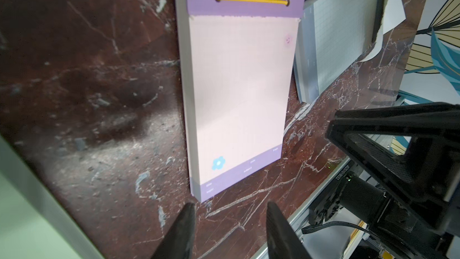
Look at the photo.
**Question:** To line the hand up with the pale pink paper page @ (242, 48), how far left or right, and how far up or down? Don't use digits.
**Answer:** Right: one centimetre; up: six centimetres.

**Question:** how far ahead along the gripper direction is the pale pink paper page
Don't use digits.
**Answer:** Six centimetres.

